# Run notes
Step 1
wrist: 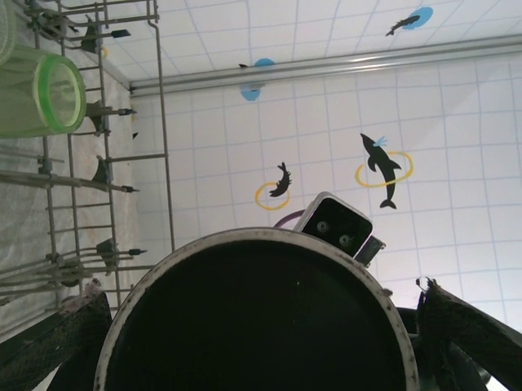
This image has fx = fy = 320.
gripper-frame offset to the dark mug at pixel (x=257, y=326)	0.2 cm to the left, 0.1 cm down and 0.7 cm back
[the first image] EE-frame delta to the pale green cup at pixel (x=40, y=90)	16.7 cm to the left, 3.5 cm up and 17.7 cm forward
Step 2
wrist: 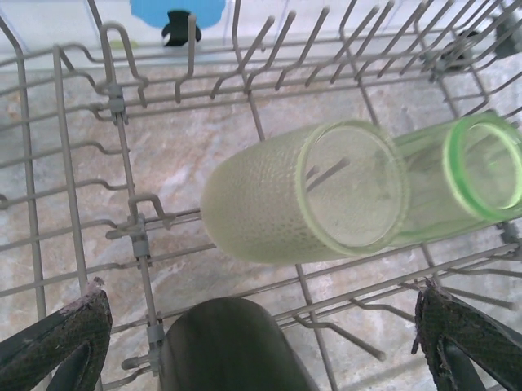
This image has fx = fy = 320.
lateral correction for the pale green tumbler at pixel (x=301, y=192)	1.4 cm to the right
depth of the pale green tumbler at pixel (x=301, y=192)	12.4 cm
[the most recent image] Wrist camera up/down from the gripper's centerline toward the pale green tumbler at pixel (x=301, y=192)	up
